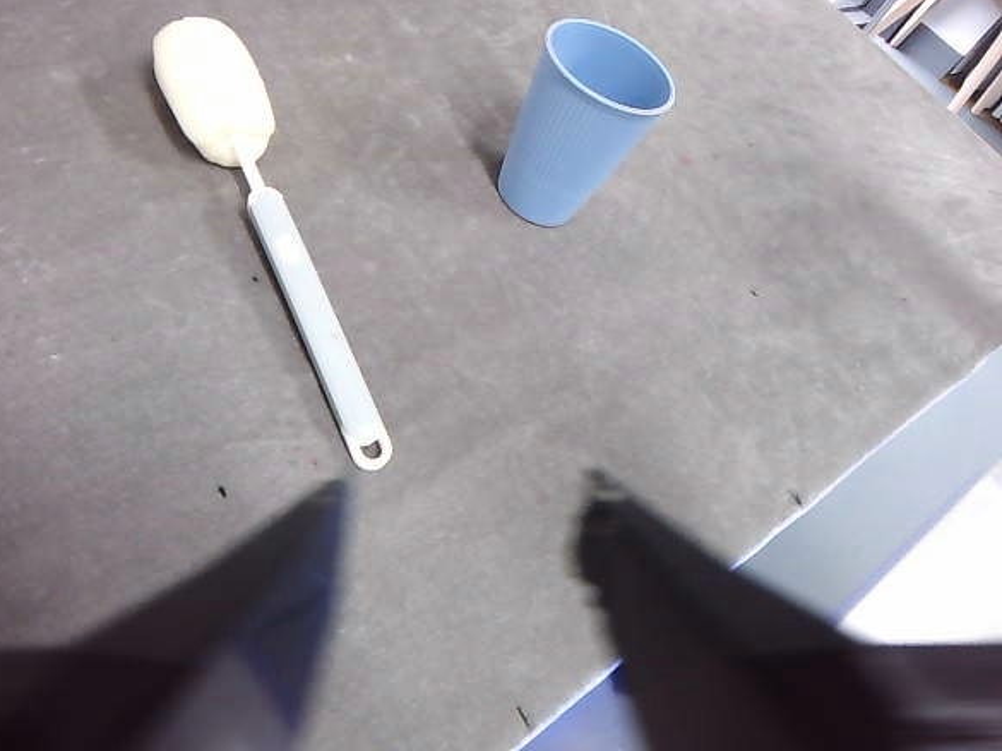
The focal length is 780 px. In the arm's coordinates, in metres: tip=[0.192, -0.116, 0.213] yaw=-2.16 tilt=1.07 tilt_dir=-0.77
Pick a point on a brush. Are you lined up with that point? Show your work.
Brush: pixel (304, 295)
Spot straight below the gripper: below the picture
Error right in the picture ≈ -0.025 m
Error up in the picture ≈ 0.202 m
Picture right, in the arm's axes = (cos(yaw), sin(yaw)) = (cos(-2.16), sin(-2.16)) = (-0.556, -0.831)
Picture up, in the arm's axes = (-sin(yaw), cos(yaw)) = (0.831, -0.556)
Move = error right · picture right + error up · picture up = -0.025 · (-0.556, -0.831) + 0.202 · (0.831, -0.556) = (0.182, -0.092) m
Target = tip + move = (0.192, -0.116) + (0.182, -0.092) = (0.374, -0.208) m
Length of the move = √(0.182² + (-0.092)²) = 0.204 m
Lined up (within 0.02 m)? 0.204 ≥ 0.02, so no
